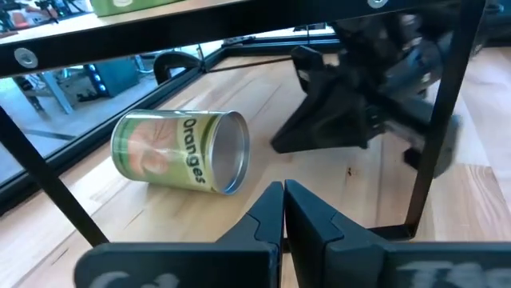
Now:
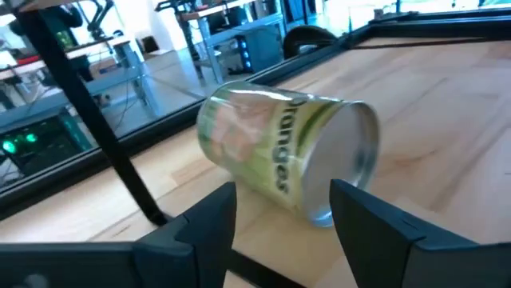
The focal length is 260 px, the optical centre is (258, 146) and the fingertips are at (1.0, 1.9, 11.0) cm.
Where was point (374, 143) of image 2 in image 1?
[247, 136]
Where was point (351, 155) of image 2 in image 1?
[235, 145]
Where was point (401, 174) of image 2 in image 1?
[267, 150]
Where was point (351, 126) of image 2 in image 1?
[232, 128]
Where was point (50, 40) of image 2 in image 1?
out of view
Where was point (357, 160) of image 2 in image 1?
[239, 147]
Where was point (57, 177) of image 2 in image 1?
out of view
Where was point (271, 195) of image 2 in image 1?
[193, 188]
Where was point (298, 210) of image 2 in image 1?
[214, 189]
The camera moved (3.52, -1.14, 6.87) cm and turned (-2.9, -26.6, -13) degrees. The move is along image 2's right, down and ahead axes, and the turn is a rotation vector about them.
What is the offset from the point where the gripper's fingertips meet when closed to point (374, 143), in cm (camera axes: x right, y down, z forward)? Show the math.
In image 1: (247, 136)
Lens distortion: small, but the parallax is too slight for a reliable depth
Depth by eye ≈ 15.6 cm
Right of the camera = (x - centre x) × depth / focal length = (374 - 258) × 15.6 / 260 = 7.0 cm
Down from the camera = (y - centre y) × depth / focal length = (143 - 146) × 15.6 / 260 = -0.2 cm
Offset = (right, down, depth) - fingertips = (7.0, -0.2, 15.6) - (1.0, 1.9, 11.0) = (6.0, -2.1, 4.6) cm
Is that point where the fingertips would close? no
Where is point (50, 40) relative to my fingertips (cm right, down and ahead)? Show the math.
In image 1: out of view, so can't triangulate
Depth by eye ≈ 14.3 cm
Right of the camera ≈ -11.6 cm
Down from the camera ≈ -5.9 cm
Offset = (right, down, depth) - fingertips = (-11.6, -5.9, 14.3) - (1.0, 1.9, 11.0) = (-12.6, -7.8, 3.3) cm
Is that point where the fingertips would close? no
